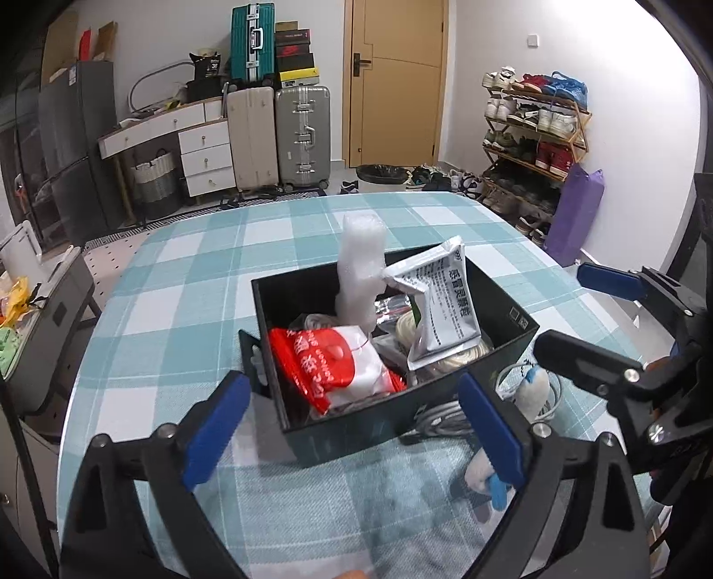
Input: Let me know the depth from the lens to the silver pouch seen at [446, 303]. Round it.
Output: The silver pouch seen at [446, 303] lies at roughly 0.19m from the camera.
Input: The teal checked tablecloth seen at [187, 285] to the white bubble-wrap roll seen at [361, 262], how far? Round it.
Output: A straight line from the teal checked tablecloth seen at [187, 285] to the white bubble-wrap roll seen at [361, 262] would be 0.25m long.
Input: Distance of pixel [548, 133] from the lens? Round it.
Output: The depth of pixel [548, 133] is 0.92m.
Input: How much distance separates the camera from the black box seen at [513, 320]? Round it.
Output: The z-distance from the camera to the black box seen at [513, 320] is 0.18m.
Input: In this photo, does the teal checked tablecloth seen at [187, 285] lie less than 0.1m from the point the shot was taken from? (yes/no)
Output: No.
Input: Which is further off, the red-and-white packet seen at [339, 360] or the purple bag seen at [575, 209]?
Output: Comparing how far the red-and-white packet seen at [339, 360] and the purple bag seen at [575, 209] are from the camera, the farther is the purple bag.
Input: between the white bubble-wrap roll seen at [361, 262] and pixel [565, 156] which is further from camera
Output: Out of the white bubble-wrap roll seen at [361, 262] and pixel [565, 156], the one further from the camera is pixel [565, 156].
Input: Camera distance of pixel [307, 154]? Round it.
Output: In this image, the depth of pixel [307, 154] is roughly 1.58m.
